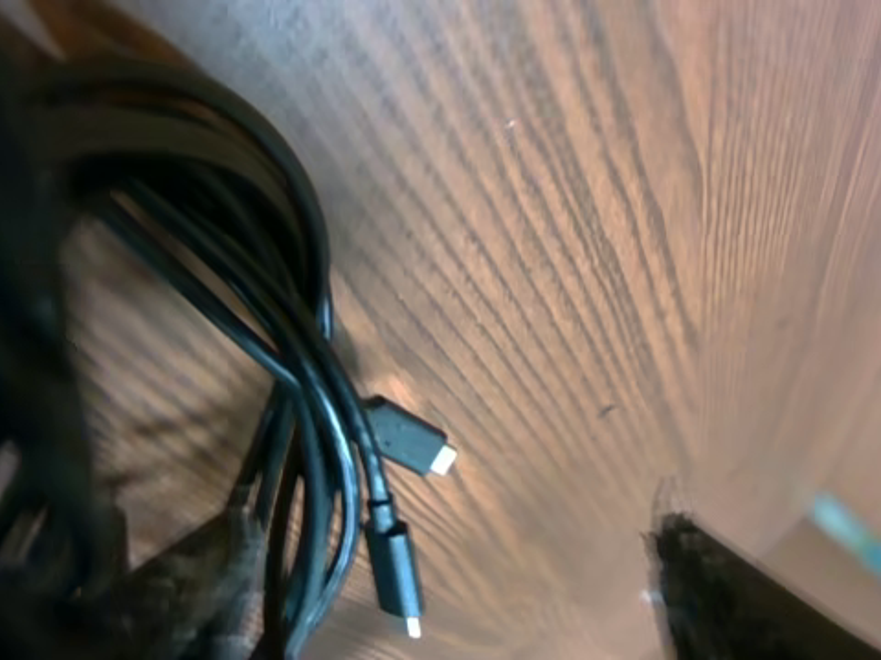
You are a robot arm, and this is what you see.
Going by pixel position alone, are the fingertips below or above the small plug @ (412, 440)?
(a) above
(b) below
b
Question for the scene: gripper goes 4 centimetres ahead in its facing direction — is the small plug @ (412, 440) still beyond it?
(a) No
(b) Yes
b
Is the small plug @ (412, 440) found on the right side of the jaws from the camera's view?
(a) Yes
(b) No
b
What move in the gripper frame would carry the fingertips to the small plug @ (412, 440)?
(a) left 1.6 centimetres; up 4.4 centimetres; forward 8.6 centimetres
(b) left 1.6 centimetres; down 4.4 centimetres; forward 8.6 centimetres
b
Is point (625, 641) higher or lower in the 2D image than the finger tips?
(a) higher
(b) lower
b
